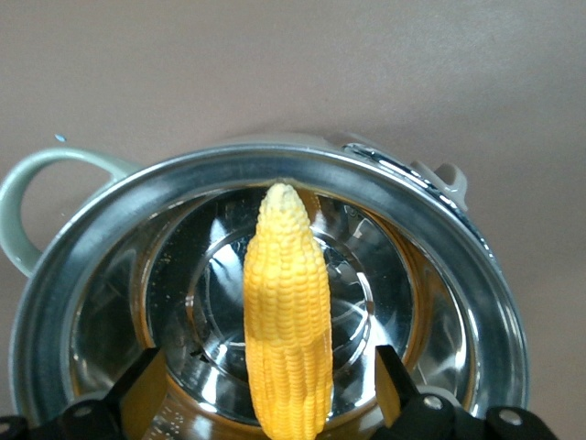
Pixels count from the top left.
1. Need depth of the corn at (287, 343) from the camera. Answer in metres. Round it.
Roughly 0.18 metres from the viewpoint.
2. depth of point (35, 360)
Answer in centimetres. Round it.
Depth: 16 centimetres.
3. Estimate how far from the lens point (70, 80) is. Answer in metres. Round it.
It's 0.26 metres away.
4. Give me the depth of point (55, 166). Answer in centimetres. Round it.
Roughly 27 centimetres.
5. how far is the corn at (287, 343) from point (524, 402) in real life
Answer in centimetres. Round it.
Best guess: 11 centimetres.
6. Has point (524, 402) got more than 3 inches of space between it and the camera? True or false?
true
